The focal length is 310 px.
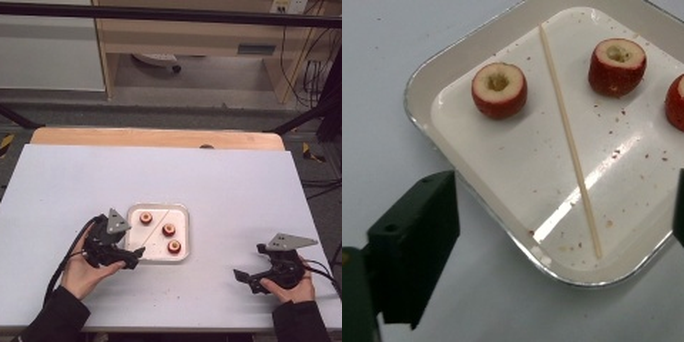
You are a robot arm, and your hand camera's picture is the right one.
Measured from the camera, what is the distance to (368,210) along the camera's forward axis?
0.523ft

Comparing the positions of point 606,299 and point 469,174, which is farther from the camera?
point 469,174

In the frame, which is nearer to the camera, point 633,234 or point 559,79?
point 633,234

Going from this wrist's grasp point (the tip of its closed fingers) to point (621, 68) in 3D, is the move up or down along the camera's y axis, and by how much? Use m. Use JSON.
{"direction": "up", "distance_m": 0.059}

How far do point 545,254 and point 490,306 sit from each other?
0.105 ft

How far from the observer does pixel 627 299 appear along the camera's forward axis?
12.8 cm

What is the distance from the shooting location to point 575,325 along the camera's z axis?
0.126 metres

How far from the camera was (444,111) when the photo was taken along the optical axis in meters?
0.178

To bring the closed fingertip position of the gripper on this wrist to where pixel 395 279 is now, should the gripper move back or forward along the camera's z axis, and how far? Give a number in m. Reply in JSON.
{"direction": "back", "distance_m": 0.046}

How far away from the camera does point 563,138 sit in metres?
0.161

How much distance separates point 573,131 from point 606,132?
0.68 inches

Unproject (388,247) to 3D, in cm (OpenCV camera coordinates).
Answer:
(-2.5, 1.6, 6.5)

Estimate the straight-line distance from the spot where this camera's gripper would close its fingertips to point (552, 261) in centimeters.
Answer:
3.7

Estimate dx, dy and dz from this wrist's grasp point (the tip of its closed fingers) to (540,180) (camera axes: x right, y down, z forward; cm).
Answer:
(-0.3, -0.3, 4.0)

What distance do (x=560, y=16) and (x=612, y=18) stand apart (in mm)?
33

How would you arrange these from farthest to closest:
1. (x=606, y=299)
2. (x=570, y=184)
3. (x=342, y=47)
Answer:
(x=342, y=47), (x=570, y=184), (x=606, y=299)

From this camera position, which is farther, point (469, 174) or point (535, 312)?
point (469, 174)

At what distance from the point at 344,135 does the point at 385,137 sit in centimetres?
2.5

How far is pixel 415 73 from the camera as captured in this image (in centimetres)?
17.0

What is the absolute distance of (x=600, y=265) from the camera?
0.433ft

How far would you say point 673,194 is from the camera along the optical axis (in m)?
0.142

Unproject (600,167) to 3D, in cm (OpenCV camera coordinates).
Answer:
(4.4, -0.2, 15.2)

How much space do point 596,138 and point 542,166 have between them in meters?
0.032

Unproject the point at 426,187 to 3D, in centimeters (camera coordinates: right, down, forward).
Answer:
(-2.3, 0.4, 8.5)

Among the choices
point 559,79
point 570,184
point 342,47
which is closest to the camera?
point 570,184

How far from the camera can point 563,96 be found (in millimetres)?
173

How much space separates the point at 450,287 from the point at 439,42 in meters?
0.154
